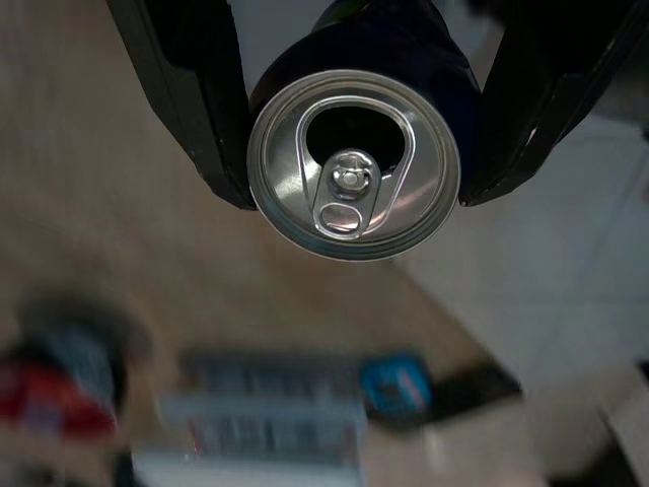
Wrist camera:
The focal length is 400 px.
Which lies at the greater depth: the surface at column 335, row 156 or the surface at column 113, row 309?
Options: the surface at column 113, row 309 | the surface at column 335, row 156
-> the surface at column 113, row 309
Give me the range from the camera to the can at pixel column 350, row 161.
Options: 15.5 cm | 4.5 cm | 28.8 cm | 8.3 cm
-> 8.3 cm
Which is further into the scene, the surface at column 172, row 63 or the surface at column 441, row 220?
Options: the surface at column 441, row 220 | the surface at column 172, row 63
-> the surface at column 441, row 220
Would the surface at column 232, row 185 be more than 16 cm from the camera in this shot?
Options: Yes | No
-> No
the depth at the surface at column 268, row 136?
Options: 14.8 cm | 4.8 cm | 8.4 cm
-> 8.4 cm
what is distance of the surface at column 449, row 139 to the camera
Options: 5.5 cm | 3.8 cm | 8.0 cm | 11.6 cm
-> 8.0 cm
